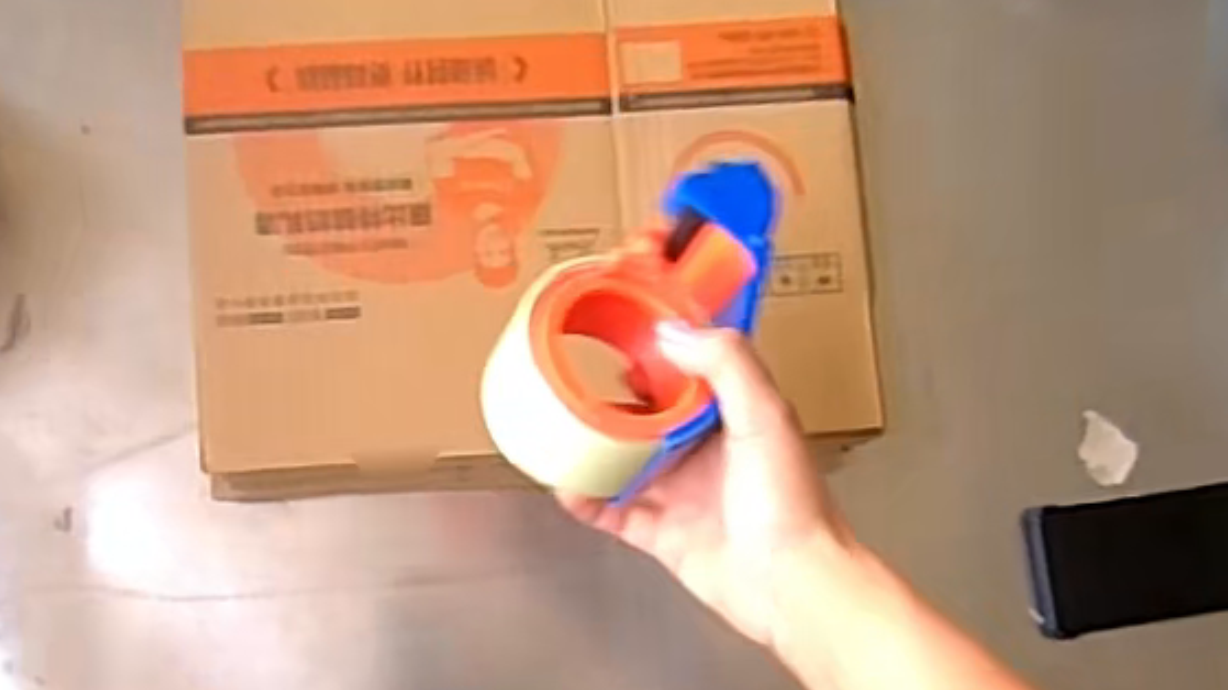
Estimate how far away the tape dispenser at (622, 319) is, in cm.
51.5
